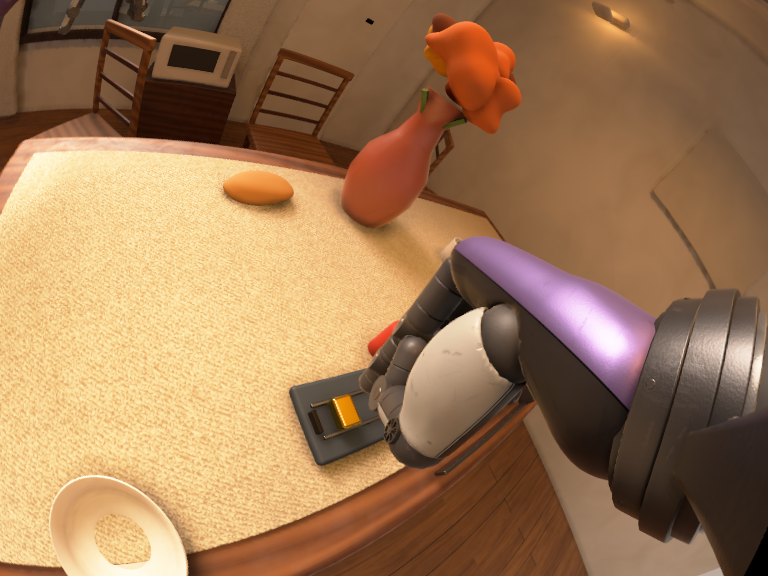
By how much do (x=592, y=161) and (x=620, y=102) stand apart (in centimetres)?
51.5

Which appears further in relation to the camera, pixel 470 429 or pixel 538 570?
pixel 538 570

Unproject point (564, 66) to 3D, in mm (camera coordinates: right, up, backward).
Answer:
(1346, 1651, -1456)

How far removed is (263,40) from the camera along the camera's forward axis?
1.555 m

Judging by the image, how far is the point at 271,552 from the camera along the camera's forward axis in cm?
26.2

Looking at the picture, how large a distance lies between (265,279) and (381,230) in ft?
1.368

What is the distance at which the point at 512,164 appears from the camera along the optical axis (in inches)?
75.57

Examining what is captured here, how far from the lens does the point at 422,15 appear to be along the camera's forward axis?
1786 millimetres

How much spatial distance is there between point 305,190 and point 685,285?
203.1cm

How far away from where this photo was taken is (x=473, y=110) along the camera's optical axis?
542 mm

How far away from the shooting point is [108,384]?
0.259 m

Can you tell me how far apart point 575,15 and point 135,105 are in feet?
9.565

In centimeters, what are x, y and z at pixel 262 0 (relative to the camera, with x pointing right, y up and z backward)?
(-81.4, 192.7, -117.0)

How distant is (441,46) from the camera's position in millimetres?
435

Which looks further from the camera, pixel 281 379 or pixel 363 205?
pixel 363 205

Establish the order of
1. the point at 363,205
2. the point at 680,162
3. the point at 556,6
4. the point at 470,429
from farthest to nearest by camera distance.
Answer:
1. the point at 556,6
2. the point at 680,162
3. the point at 363,205
4. the point at 470,429

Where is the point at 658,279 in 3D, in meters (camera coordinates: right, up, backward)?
(1.645, 0.051, -1.218)

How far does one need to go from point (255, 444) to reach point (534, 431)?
2168 mm

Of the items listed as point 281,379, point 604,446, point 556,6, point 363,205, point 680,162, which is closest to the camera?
point 604,446

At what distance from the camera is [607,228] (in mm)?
1457

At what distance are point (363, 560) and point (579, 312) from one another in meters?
1.338

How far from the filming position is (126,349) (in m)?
0.302

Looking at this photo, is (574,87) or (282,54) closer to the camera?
(282,54)
